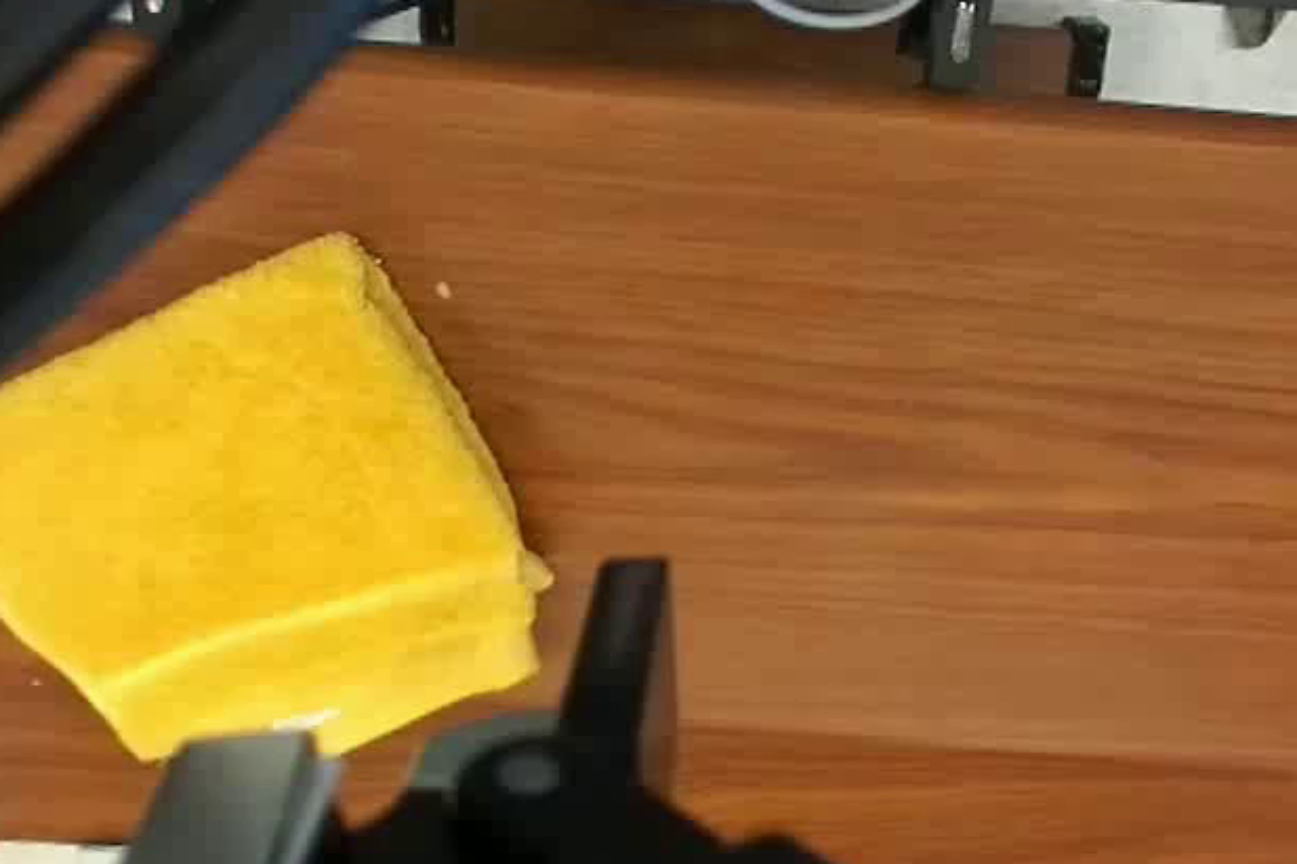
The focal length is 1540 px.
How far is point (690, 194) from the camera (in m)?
0.52
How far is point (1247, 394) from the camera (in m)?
0.54
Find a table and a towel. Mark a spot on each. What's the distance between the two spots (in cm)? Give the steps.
Table: at (997, 371), depth ≈ 54.1 cm
Towel: at (230, 497), depth ≈ 52.1 cm
Gap in the image plane ≈ 26.5 cm
Depth gap = 54.1 - 52.1 = 2.0 cm
Straight-line distance = √(gap in the image plane² + depth gap²) = √(26.5² + 2.0²) = 26.6 cm
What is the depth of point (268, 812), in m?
0.11
